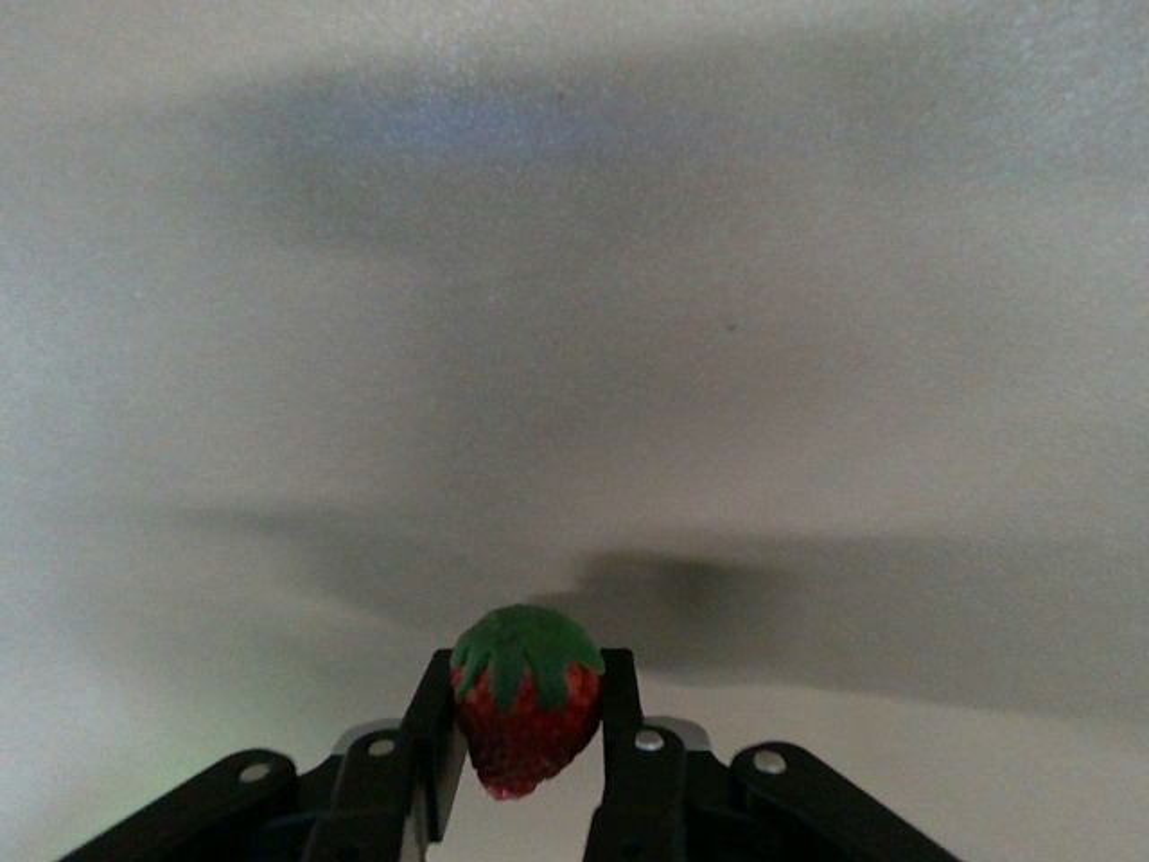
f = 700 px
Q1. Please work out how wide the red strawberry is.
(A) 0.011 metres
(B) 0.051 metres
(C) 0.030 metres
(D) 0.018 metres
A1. C

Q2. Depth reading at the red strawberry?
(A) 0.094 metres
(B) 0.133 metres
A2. B

